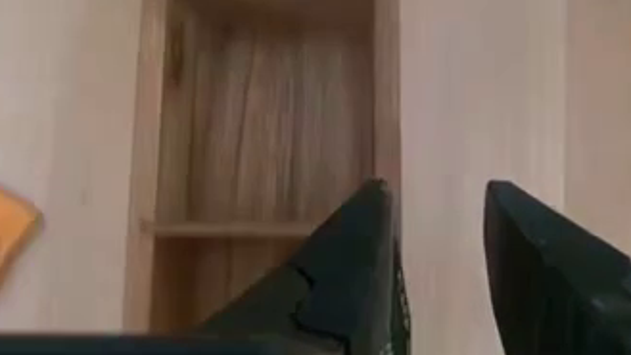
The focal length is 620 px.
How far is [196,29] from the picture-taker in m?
0.224

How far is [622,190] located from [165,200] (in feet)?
0.542

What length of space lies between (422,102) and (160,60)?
0.324 feet

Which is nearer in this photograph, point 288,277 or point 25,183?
point 288,277

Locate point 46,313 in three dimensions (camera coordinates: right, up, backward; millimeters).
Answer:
(-94, -47, -233)

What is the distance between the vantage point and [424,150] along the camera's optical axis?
0.762 feet

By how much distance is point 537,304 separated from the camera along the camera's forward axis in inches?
3.15

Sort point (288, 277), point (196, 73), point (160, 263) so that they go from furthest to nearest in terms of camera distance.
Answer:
point (196, 73) → point (160, 263) → point (288, 277)

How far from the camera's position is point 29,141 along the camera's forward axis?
0.239 m

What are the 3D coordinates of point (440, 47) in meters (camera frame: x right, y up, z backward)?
(0.049, 0.051, -0.235)

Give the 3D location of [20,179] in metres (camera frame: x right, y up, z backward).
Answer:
(-0.107, 0.000, -0.238)

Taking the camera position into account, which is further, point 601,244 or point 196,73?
point 196,73

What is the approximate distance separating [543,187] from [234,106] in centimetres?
11.9

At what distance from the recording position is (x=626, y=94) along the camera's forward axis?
23.0cm

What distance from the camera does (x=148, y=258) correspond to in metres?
0.184

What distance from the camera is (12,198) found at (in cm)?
23.5

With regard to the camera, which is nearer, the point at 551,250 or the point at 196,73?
the point at 551,250

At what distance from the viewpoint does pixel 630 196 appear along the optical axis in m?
0.227

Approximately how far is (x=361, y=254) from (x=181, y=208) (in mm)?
141

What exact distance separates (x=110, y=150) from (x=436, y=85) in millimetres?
125

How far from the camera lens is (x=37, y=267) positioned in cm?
23.5

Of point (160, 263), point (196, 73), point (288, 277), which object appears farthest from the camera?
point (196, 73)

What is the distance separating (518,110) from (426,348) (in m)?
0.095
